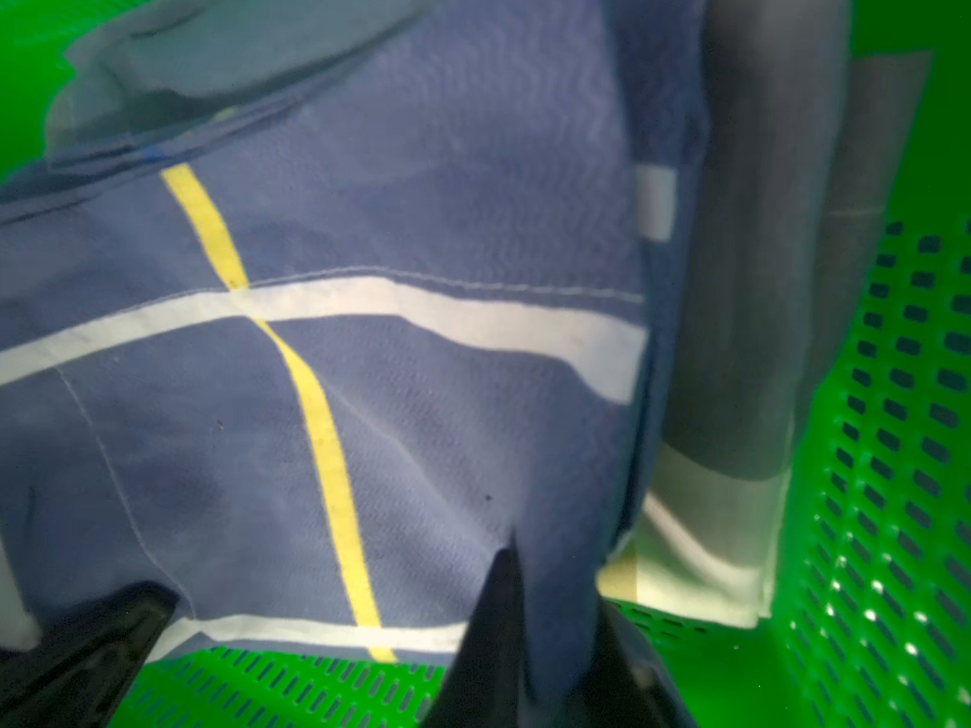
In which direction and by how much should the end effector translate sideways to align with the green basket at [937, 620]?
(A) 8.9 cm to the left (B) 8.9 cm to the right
B
